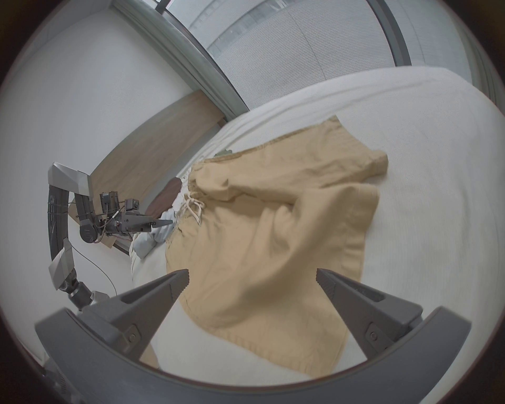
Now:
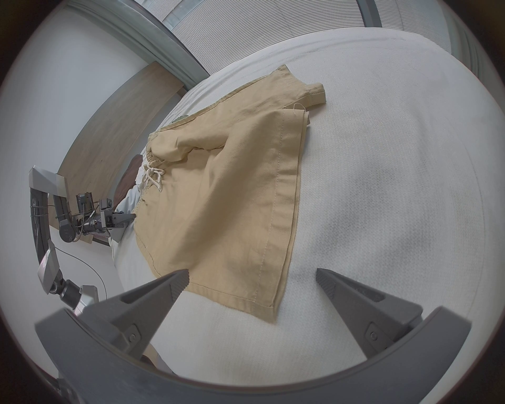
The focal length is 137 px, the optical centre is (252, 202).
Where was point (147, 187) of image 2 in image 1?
[185, 217]
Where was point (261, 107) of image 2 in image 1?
[326, 169]
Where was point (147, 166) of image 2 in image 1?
[187, 196]
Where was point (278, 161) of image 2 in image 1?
[347, 236]
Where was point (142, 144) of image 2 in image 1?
[179, 167]
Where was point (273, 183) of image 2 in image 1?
[339, 256]
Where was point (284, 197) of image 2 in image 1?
[349, 271]
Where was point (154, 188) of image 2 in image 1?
[193, 220]
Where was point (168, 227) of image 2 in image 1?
[208, 269]
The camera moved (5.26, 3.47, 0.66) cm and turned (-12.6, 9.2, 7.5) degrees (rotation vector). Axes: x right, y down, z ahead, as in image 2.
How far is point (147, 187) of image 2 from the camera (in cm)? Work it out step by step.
Match in image 1: (185, 217)
Lens distortion: too large to triangulate
Estimated depth ≈ 33.5 cm
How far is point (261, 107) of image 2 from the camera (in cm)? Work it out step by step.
Match in image 1: (326, 169)
Lens distortion: too large to triangulate
Estimated depth ≈ 16.3 cm
